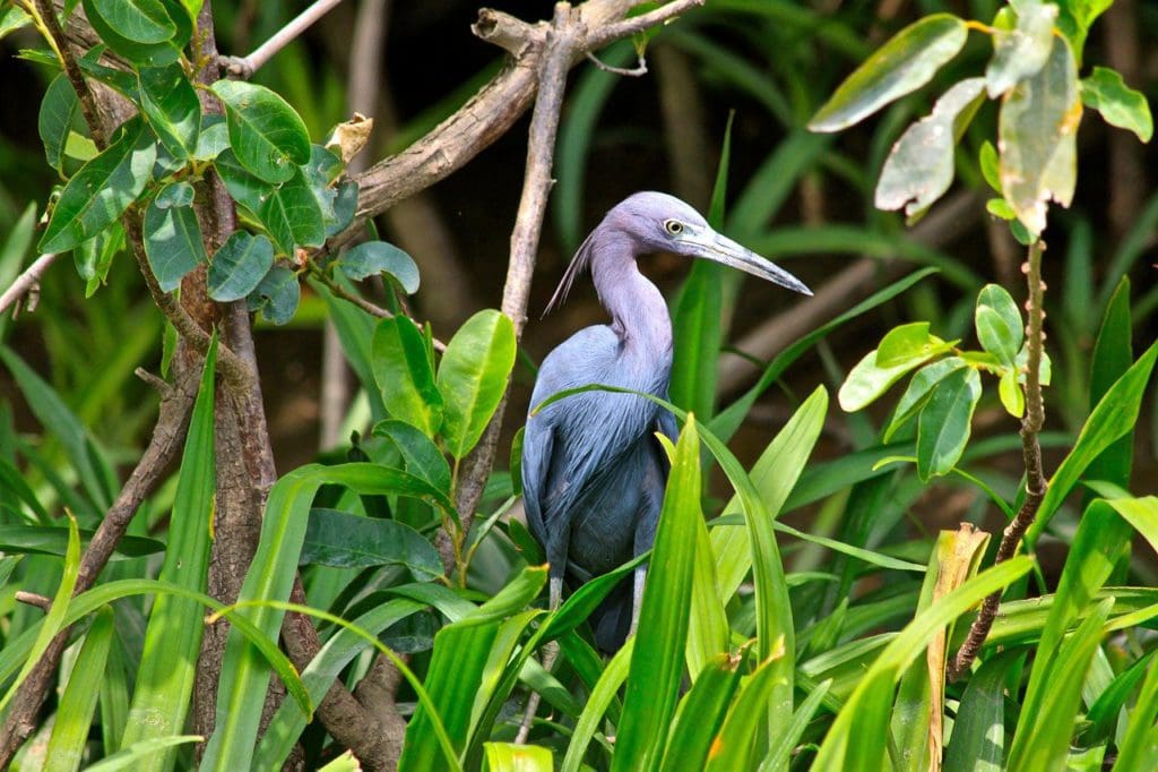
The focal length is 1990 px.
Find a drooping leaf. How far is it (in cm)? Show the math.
Position in the image: (1040, 138)
Edges: (1030, 233), (1056, 36)
Span in pixels = √((1056 − 1030)² + (233 − 36)²) = 199 px
True span ≈ 9.5 cm
Depth = focal length × true span / span in pixels = 1990 × 9.5 / 199 = 95.0 cm
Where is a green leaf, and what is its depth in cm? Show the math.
Position in the image: (180, 571)
Edges: (152, 769), (214, 334)
Span in pixels = √((214 − 152)² + (769 − 334)²) = 439 px
True span ≈ 26.5 cm
Depth = focal length × true span / span in pixels = 1990 × 26.5 / 439 = 120.1 cm
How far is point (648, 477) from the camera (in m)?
1.462
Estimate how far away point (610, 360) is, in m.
1.417
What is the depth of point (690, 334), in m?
1.544
